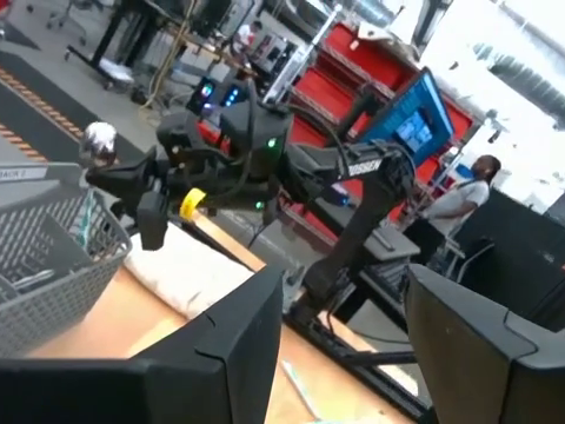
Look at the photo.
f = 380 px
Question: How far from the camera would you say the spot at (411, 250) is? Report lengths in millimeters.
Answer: 1588 mm

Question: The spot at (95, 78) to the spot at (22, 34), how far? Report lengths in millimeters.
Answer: 666 mm

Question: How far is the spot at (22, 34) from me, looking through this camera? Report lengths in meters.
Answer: 3.668 m

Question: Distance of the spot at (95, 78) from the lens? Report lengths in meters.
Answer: 3.907 m

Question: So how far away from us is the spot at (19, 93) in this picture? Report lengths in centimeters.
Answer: 275.1 cm

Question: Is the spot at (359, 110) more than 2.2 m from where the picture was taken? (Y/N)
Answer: N

